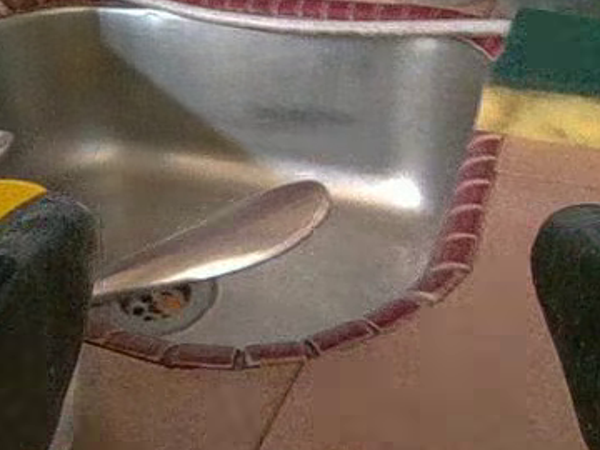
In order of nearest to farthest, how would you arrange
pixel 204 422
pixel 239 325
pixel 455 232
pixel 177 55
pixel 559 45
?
pixel 204 422 < pixel 455 232 < pixel 559 45 < pixel 239 325 < pixel 177 55

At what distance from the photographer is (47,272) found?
0.08 metres

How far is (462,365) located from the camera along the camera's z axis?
0.19 meters

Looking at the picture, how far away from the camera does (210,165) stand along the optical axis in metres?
0.56

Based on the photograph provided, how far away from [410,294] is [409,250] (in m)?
0.26

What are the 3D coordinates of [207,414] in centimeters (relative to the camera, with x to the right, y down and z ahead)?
(-2.5, 5.0, 17.8)

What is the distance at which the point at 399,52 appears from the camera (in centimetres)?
44.3

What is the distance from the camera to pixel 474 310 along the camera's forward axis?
8.25 inches

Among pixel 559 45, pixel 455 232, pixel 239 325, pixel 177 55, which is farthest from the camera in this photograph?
pixel 177 55

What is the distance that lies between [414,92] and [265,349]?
296 millimetres

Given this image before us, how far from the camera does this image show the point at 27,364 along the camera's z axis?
0.07 meters

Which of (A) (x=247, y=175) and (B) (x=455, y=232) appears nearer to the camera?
(B) (x=455, y=232)

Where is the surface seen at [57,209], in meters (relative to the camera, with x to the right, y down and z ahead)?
(-0.032, -0.002, 0.087)

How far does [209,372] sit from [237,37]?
34.9 centimetres

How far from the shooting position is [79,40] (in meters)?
0.53

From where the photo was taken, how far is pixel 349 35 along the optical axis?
45.0 cm

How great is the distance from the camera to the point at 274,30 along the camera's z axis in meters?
0.47

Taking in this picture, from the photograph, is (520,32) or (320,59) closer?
(520,32)

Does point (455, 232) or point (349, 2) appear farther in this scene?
point (349, 2)

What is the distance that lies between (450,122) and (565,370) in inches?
14.08

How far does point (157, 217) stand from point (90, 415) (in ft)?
1.19

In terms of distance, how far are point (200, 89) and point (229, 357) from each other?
0.37 m

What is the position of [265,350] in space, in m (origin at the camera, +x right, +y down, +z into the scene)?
(-0.010, 0.036, 0.197)
